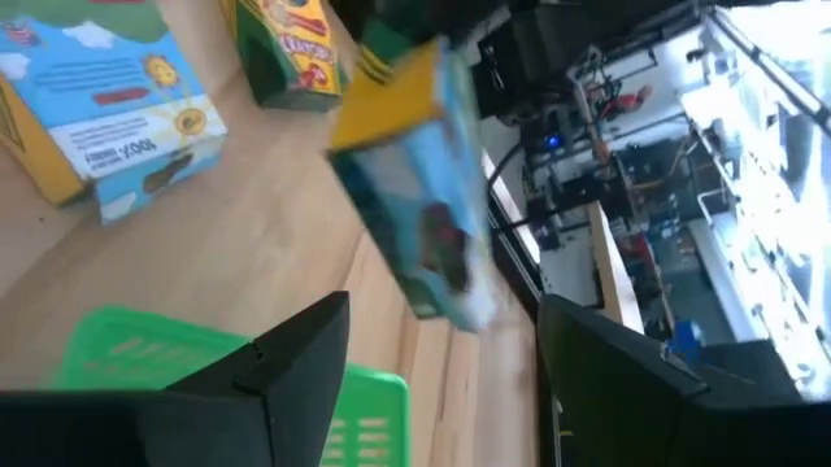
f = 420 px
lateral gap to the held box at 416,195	10 mm to the left
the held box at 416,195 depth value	96 mm
